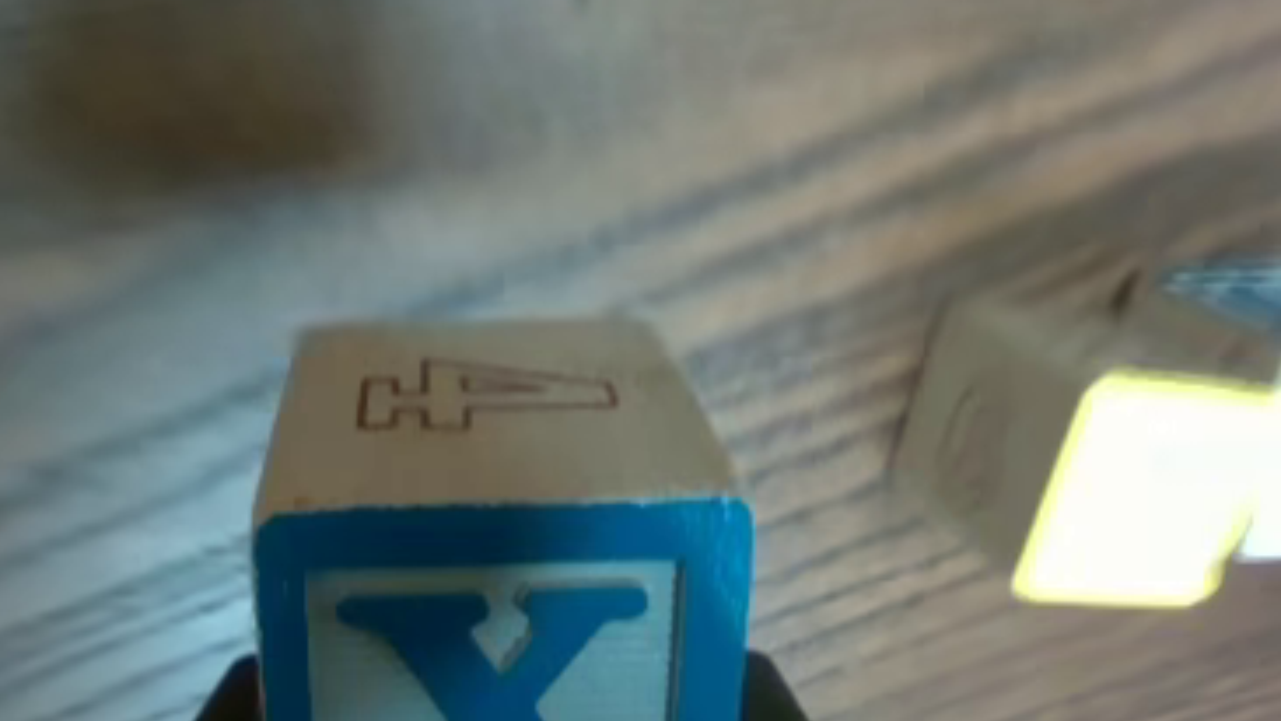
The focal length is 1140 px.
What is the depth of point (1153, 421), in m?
0.137
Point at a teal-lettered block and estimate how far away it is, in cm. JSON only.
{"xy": [502, 519], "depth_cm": 6.8}
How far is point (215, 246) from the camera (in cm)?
13.9
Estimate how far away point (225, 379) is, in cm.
14.5
